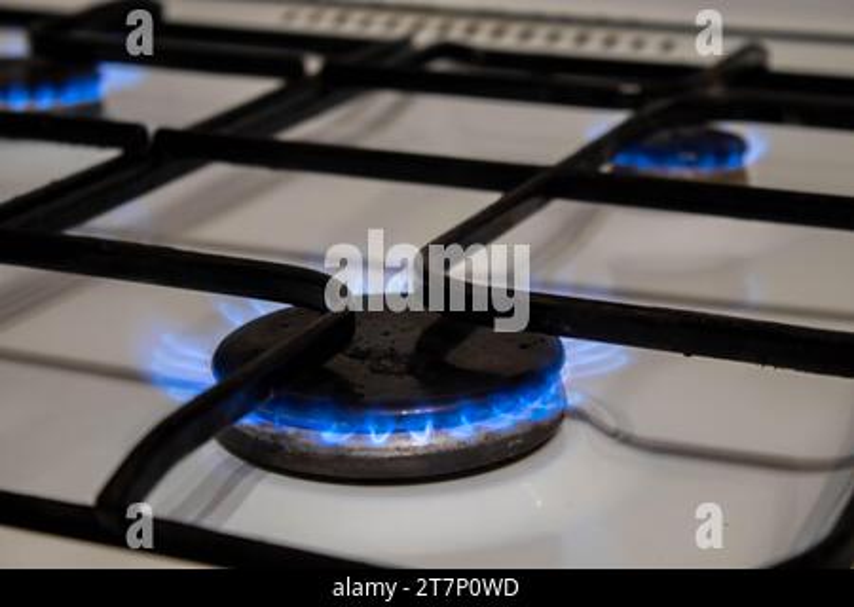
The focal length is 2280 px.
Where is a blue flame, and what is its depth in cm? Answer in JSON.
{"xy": [378, 423], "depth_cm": 48.1}
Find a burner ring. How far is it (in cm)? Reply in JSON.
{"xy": [399, 397], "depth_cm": 48.7}
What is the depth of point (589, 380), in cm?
53.4
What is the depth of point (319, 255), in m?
0.616
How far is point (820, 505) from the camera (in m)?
0.477
